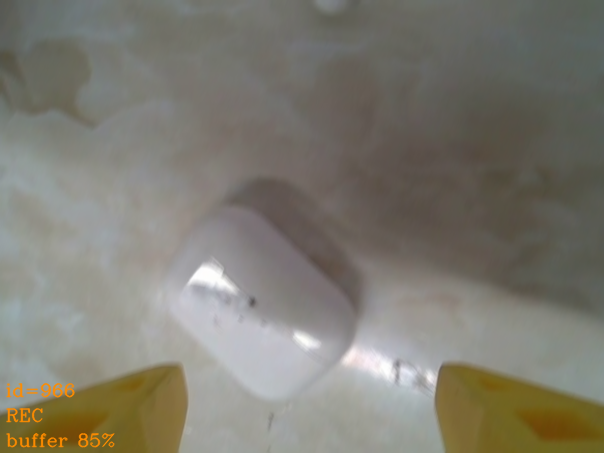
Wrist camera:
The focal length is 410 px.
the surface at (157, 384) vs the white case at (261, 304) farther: The white case at (261, 304)
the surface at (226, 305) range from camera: 0.118 m
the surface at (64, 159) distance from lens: 0.148 m
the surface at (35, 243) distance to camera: 0.160 m
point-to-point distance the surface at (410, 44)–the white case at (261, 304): 0.083 m
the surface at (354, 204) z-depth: 0.125 m
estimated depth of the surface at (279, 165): 0.128 m
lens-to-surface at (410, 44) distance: 0.112 m
